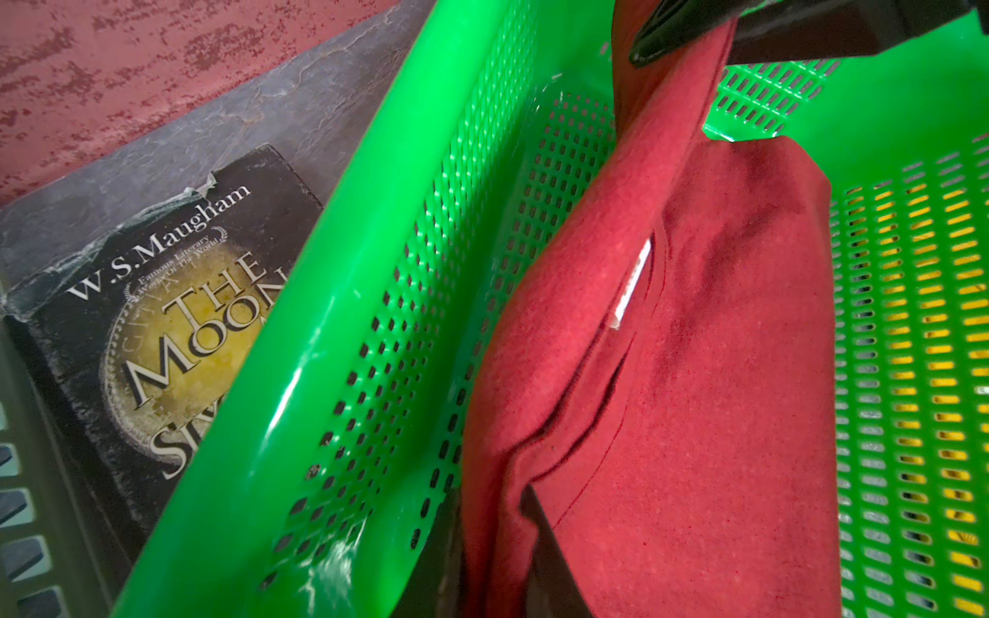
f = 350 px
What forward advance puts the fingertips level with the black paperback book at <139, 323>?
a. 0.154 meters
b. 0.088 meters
b
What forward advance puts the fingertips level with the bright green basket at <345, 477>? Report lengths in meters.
0.012 meters
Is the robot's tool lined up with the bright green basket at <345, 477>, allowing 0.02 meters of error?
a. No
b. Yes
a
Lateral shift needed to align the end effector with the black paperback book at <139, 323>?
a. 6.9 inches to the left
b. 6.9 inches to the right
a
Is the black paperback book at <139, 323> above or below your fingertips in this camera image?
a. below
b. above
b
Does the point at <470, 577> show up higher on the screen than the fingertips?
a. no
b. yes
a
